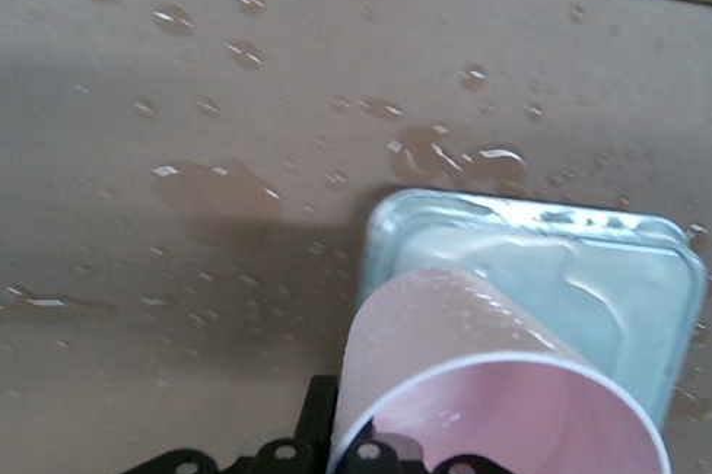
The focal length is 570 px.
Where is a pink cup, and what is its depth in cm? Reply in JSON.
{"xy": [498, 410], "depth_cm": 19.8}
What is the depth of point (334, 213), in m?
0.256
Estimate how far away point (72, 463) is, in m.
0.277
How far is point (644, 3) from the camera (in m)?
0.244
